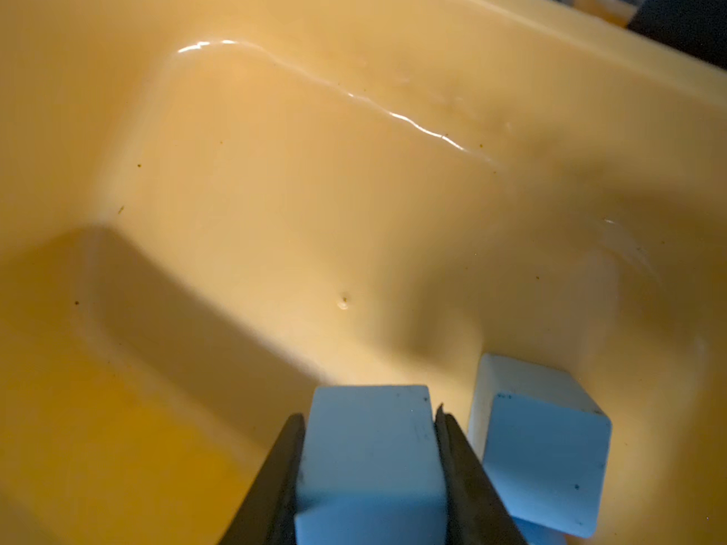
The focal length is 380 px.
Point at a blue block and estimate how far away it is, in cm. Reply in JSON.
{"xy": [372, 505], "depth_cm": 6.4}
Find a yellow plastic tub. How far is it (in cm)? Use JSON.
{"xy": [257, 160], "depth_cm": 14.4}
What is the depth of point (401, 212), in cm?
13.3
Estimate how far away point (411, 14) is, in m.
0.09
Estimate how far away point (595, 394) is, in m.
0.12
